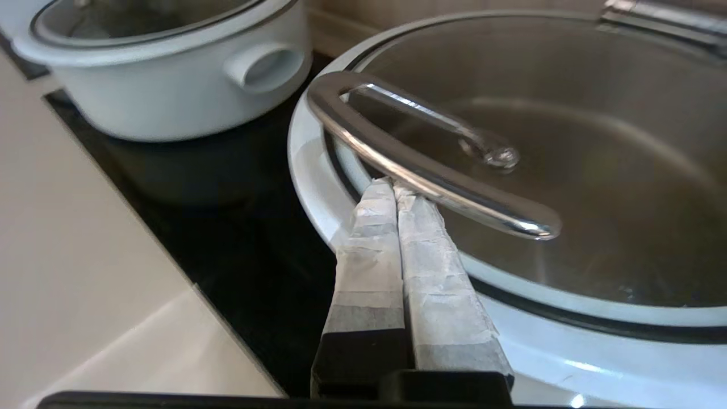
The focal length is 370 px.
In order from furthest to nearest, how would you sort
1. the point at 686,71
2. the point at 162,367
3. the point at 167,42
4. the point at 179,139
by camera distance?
1. the point at 179,139
2. the point at 167,42
3. the point at 686,71
4. the point at 162,367

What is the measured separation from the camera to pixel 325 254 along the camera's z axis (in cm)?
31.4

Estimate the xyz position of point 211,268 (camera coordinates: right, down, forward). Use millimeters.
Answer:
(-129, 53, 306)

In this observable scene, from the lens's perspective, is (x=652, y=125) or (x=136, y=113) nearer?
(x=652, y=125)

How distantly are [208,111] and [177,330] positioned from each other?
250mm

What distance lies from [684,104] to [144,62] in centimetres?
48.8

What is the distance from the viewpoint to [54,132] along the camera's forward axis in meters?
0.474

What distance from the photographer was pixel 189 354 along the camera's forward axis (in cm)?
25.6

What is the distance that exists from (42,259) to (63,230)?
0.109 feet

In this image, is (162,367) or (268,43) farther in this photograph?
(268,43)

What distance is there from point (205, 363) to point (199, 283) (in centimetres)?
7.0

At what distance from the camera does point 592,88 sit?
0.336m

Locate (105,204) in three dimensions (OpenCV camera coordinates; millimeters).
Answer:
(-266, -1, 370)

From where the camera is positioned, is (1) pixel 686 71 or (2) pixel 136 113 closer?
(1) pixel 686 71

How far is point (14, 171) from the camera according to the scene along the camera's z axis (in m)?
0.424

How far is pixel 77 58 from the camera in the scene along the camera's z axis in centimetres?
35.4

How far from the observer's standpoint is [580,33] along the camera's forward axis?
336 mm

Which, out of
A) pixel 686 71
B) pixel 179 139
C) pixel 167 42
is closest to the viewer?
pixel 686 71

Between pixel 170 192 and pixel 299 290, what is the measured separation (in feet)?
0.626

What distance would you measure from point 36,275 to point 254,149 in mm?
229

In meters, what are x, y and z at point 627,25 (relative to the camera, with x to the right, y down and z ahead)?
(0.240, -0.164, 0.330)

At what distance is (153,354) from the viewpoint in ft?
0.844

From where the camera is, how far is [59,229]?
0.352m
